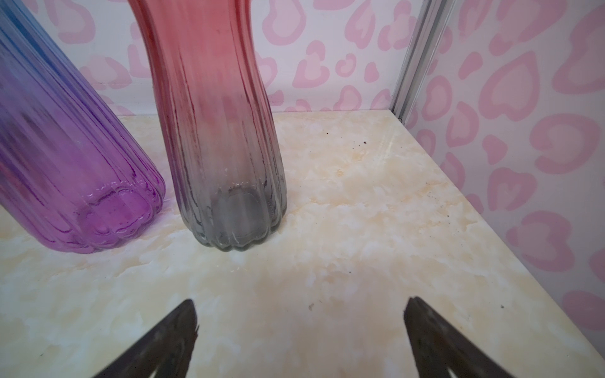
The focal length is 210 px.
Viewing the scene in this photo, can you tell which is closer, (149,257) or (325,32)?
(149,257)

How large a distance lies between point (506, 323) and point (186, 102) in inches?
11.25

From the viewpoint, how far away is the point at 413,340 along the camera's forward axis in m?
0.088

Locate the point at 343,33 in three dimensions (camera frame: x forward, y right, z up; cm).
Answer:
(36.4, 7.4, 25.2)

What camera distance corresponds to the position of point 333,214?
24.2 centimetres

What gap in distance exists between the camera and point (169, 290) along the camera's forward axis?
179mm

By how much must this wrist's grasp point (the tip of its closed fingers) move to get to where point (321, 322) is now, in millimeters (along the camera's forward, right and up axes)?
(74, 18, -49)

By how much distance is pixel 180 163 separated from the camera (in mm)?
145

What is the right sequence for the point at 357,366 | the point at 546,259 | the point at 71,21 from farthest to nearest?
1. the point at 71,21
2. the point at 546,259
3. the point at 357,366

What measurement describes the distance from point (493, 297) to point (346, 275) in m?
0.131

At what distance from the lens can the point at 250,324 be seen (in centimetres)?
16.5

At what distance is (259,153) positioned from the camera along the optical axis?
0.162 metres

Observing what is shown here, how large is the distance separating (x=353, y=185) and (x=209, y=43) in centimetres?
21.3

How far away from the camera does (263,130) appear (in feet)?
0.511

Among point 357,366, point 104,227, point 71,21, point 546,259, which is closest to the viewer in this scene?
point 357,366

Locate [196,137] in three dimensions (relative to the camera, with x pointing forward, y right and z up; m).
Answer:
(0.136, -0.067, 0.032)

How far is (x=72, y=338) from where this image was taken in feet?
0.505

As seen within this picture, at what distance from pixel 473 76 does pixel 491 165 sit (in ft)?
0.416

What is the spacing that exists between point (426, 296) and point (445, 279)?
0.028 meters

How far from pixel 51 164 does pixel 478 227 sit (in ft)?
1.269

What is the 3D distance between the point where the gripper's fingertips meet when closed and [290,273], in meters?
0.103

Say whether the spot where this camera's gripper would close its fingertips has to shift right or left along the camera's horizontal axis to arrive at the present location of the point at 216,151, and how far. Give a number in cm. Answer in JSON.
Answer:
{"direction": "left", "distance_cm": 5.7}

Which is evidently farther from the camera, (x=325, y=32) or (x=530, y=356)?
(x=325, y=32)

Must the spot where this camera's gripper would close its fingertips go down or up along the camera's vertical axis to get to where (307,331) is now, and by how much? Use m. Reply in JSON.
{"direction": "down", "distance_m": 0.052}

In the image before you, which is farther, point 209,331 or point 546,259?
point 546,259

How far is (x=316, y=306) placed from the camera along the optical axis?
177 mm

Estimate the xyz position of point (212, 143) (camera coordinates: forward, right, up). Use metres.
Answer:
(0.142, -0.059, 0.029)
